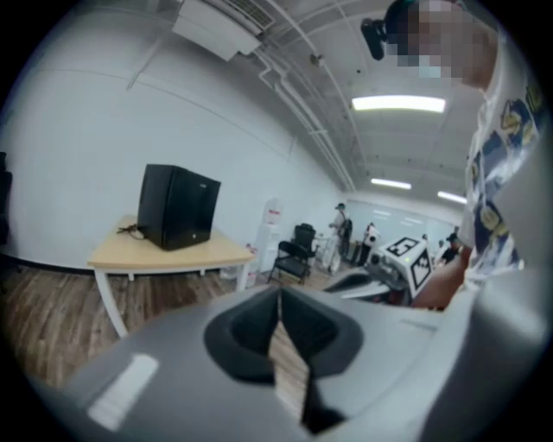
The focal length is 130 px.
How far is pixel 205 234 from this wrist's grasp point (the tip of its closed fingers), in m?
0.975

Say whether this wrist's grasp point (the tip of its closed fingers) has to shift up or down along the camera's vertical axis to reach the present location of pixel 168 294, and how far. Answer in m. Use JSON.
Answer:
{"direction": "down", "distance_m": 0.726}

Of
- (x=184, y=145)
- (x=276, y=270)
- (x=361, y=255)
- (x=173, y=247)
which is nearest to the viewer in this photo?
(x=173, y=247)

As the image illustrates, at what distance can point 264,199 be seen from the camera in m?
2.238

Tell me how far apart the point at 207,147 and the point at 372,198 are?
18.169 ft

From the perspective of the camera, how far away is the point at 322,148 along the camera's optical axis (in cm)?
256.9

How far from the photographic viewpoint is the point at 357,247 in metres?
4.287

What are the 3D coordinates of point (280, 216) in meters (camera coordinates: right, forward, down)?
(0.032, 2.277, -0.099)

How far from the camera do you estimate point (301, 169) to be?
2.797 m

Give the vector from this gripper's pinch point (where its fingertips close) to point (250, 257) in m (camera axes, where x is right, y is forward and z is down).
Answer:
(-0.218, 0.821, 0.212)

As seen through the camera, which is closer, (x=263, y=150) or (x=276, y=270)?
(x=263, y=150)

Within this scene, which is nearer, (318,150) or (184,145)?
(184,145)

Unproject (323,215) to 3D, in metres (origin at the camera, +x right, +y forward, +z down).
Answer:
(1.524, 4.275, -0.220)

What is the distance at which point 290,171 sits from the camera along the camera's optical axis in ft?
8.397

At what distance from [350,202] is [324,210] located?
165.5 cm

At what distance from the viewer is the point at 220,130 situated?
1.390 m

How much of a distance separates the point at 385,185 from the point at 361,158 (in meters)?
1.643

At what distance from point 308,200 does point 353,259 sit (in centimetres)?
291.8

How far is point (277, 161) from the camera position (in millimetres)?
2248

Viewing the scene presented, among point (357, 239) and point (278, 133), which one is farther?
point (357, 239)

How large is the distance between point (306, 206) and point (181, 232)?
2.972m

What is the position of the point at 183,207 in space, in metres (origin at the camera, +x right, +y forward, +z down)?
(-0.547, 0.652, -0.082)

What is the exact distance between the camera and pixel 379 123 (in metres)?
2.143

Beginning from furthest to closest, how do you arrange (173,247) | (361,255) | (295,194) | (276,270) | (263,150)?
(361,255) > (295,194) > (276,270) > (263,150) > (173,247)

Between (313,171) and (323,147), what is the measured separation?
74.0 centimetres

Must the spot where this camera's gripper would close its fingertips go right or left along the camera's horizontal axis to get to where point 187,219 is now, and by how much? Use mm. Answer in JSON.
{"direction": "left", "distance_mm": 563}

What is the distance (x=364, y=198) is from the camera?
4668 mm
